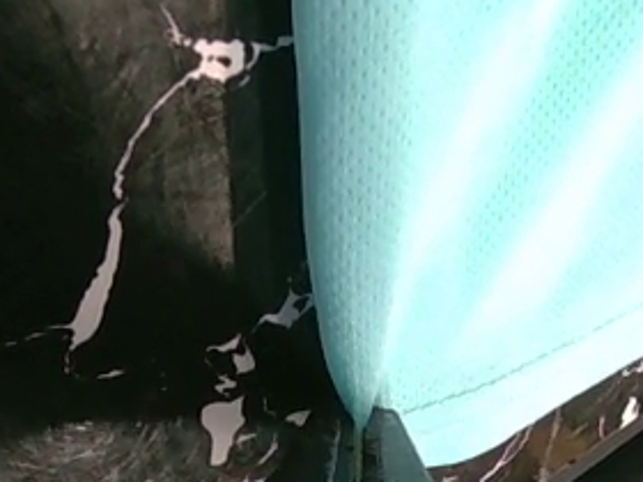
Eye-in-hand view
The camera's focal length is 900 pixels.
Question: How far from the camera would you say point <634, 446> is?
Answer: 0.275 m

Question: How far from the camera would you say point <377, 113> is?
Answer: 0.113 m

Question: How far from the camera would you say point <223, 35> is?
Answer: 0.100 m

Question: How far from the camera would you say point <579, 125> is?
Answer: 0.144 m

